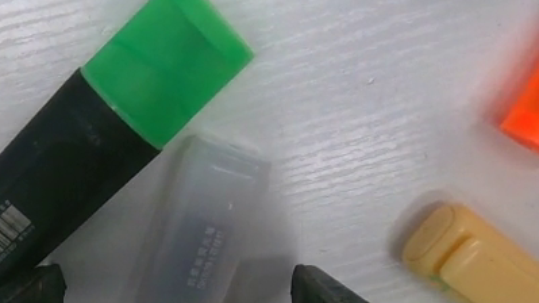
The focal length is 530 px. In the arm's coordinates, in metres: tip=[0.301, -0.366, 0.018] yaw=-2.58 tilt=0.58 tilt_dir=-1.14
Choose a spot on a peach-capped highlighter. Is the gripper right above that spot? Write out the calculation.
Peach-capped highlighter: pixel (191, 240)
Spot straight below the gripper: (176, 274)
Gap right in the picture ≈ 0.004 m
Gap up in the picture ≈ 0.012 m
Picture right, in the arm's axes = (cos(yaw), sin(yaw)) = (cos(-2.58), sin(-2.58)) = (-0.846, -0.533)
Picture up, in the arm's axes = (-sin(yaw), cos(yaw)) = (0.533, -0.846)
Move = gap right × picture right + gap up × picture up = 0.004 × (-0.846, -0.533) + 0.012 × (0.533, -0.846) = (0.003, -0.012) m
Target = tip + move = (0.301, -0.366) + (0.003, -0.012) = (0.304, -0.378) m
Length of the move = √(0.003² + (-0.012)²) = 0.012 m
Lined up (within 0.02 m)? 0.012 < 0.02, so yes
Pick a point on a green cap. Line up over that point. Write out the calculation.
Green cap: pixel (166, 54)
Spot straight below the gripper: (176, 274)
Gap right in the picture ≈ -0.002 m
Gap up in the picture ≈ 0.059 m
Picture right, in the arm's axes = (cos(yaw), sin(yaw)) = (cos(-2.58), sin(-2.58)) = (-0.846, -0.533)
Picture up, in the arm's axes = (-sin(yaw), cos(yaw)) = (0.533, -0.846)
Move = gap right × picture right + gap up × picture up = -0.002 × (-0.846, -0.533) + 0.059 × (0.533, -0.846) = (0.033, -0.049) m
Target = tip + move = (0.301, -0.366) + (0.033, -0.049) = (0.334, -0.415) m
Length of the move = √(0.033² + (-0.049)²) = 0.059 m
Already lined up (within 0.02 m)? 0.059 ≥ 0.02, so no
